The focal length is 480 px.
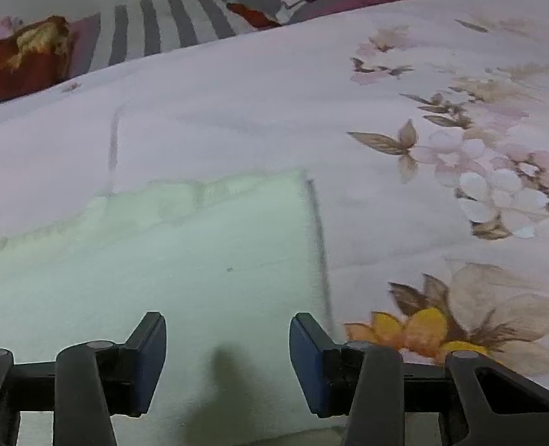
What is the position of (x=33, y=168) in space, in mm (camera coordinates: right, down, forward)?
(-181, -41, 329)

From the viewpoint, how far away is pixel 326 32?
1.436ft

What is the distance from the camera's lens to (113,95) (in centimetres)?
39.5

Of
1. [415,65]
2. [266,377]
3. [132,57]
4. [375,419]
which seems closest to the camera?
[375,419]

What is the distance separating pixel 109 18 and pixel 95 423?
1.670 meters

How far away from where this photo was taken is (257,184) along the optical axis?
28.3 cm

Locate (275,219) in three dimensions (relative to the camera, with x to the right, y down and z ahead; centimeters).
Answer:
(0.0, -0.2, 26.1)

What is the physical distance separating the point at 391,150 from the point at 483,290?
120 mm

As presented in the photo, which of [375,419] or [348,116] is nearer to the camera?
[375,419]

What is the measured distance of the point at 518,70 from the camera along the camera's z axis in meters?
0.359

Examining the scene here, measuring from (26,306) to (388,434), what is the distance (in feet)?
0.726

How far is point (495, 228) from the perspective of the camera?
0.789 ft

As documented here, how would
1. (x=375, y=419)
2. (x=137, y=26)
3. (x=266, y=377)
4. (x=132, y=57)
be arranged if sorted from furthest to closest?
(x=137, y=26) → (x=132, y=57) → (x=266, y=377) → (x=375, y=419)

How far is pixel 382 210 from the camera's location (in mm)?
260

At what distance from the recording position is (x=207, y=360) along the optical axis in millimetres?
200

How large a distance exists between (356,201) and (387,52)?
0.649 ft

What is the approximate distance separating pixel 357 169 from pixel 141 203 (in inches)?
5.18

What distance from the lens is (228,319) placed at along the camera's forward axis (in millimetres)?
215

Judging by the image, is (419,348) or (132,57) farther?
(132,57)

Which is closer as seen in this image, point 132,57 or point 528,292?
point 528,292

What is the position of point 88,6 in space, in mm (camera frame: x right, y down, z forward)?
(-680, -804, 1560)

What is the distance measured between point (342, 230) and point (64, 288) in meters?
0.151

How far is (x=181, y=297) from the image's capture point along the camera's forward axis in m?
0.226
